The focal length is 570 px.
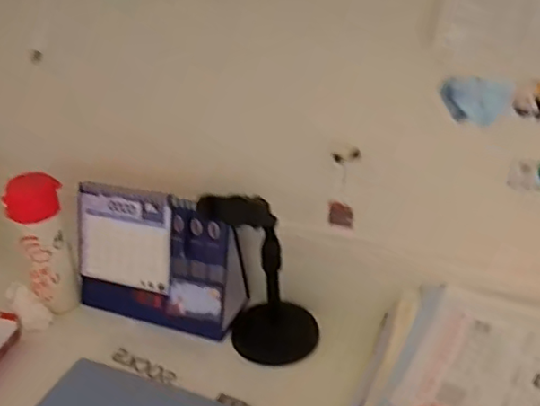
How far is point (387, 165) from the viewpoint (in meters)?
0.664

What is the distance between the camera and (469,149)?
24.67 inches

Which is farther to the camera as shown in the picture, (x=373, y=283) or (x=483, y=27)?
(x=373, y=283)

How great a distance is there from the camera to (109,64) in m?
0.898

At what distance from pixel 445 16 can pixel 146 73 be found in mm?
527

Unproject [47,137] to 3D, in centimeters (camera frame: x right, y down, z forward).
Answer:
(-35.1, -9.9, 88.9)

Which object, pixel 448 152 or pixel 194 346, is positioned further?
pixel 194 346

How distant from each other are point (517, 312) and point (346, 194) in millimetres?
224

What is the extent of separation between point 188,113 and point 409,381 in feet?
2.079

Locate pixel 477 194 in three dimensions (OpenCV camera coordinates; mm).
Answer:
(214, -4, 640)

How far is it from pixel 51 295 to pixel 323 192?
39.8 cm

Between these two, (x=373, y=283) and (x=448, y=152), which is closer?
(x=448, y=152)

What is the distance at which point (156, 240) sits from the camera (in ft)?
2.374

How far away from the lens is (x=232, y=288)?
774 mm

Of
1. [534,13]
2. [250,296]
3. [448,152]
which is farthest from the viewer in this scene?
[250,296]

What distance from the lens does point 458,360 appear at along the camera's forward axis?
0.603 metres

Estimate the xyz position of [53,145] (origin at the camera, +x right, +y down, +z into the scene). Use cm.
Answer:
(-34.9, -9.0, 90.9)

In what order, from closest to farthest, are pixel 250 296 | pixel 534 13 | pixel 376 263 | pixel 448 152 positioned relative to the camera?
pixel 534 13
pixel 448 152
pixel 376 263
pixel 250 296

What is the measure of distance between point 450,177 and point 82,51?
53.9cm

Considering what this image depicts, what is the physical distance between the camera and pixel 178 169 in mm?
1128

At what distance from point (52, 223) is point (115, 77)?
297mm

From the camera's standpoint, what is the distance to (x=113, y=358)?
703 millimetres

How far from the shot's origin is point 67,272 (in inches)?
30.31
